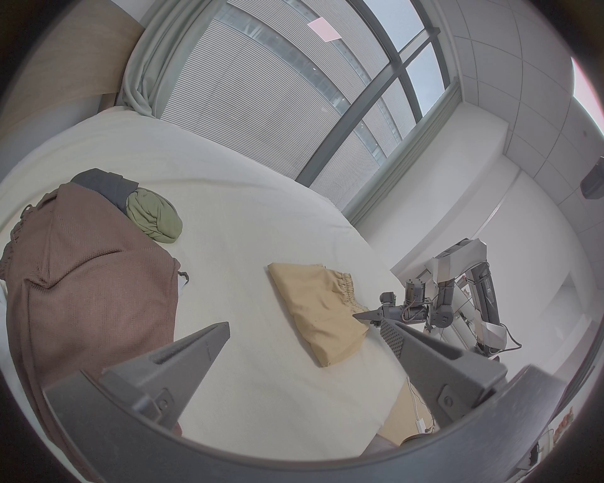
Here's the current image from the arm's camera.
From the camera, how far is the spot at (435, 148)? A rough figure will do. -> 158 cm
What's the distance to the spot at (244, 314) from the camera position? A rough figure will do. -> 26 cm
The spot at (241, 358) and the spot at (198, 269): how much farther off is the second one? A rough figure will do. -> 6 cm
Camera-to-spot at (281, 179) range? A rough figure will do. -> 113 cm
Ranking the spot at (288, 100) and the spot at (388, 190) by distance from the camera, which comes out farther? -> The spot at (388, 190)
